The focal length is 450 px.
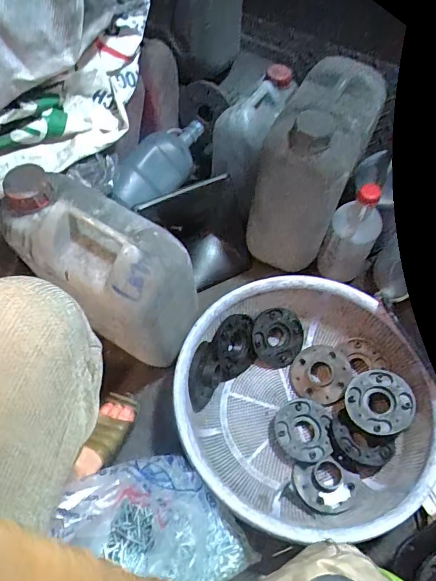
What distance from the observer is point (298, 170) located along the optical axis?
0.655 metres

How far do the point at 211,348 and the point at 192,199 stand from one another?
0.916ft

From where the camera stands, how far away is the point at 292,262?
0.832 metres

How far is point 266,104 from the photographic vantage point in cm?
76.0

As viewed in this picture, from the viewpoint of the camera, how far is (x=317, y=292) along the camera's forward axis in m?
0.738

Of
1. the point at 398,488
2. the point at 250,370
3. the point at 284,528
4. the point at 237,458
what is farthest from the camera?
the point at 250,370

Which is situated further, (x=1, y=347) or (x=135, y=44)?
(x=135, y=44)

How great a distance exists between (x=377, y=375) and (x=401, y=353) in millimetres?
53

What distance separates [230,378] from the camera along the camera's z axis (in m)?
0.749

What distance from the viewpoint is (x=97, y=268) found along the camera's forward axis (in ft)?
1.738

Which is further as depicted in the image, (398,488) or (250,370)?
(250,370)

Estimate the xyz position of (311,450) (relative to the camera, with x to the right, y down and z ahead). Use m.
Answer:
(0.140, 0.241, 0.676)

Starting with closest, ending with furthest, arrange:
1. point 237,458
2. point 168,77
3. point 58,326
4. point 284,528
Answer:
point 58,326 < point 284,528 < point 237,458 < point 168,77

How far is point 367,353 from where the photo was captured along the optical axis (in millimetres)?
731

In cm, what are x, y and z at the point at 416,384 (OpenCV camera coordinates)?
(30.3, 14.4, 68.4)

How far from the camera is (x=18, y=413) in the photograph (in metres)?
0.283

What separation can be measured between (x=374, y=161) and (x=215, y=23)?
0.407 metres

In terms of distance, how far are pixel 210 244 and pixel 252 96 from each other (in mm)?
269

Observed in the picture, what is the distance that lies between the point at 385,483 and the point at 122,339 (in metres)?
0.455

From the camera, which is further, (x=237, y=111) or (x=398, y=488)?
(x=237, y=111)

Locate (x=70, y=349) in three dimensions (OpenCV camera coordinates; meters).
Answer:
(-0.105, 0.042, 0.319)

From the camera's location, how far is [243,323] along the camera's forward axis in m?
0.739

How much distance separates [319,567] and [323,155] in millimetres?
494
